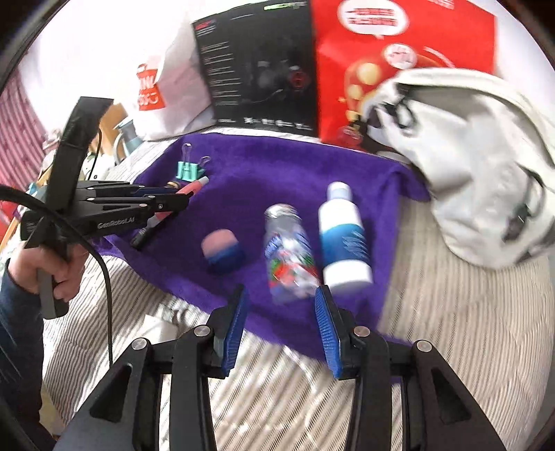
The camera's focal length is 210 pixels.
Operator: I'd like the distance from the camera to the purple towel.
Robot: about 10.3 in
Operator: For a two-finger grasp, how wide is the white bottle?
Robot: about 1.4 in
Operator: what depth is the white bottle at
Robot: about 5.5 in
